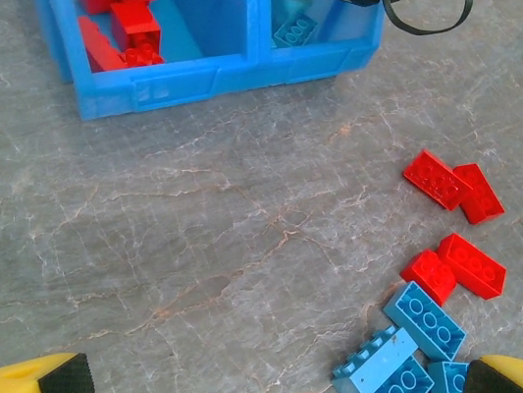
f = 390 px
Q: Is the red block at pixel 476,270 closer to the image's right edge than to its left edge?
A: yes
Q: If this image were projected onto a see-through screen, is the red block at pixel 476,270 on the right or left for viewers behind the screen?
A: left
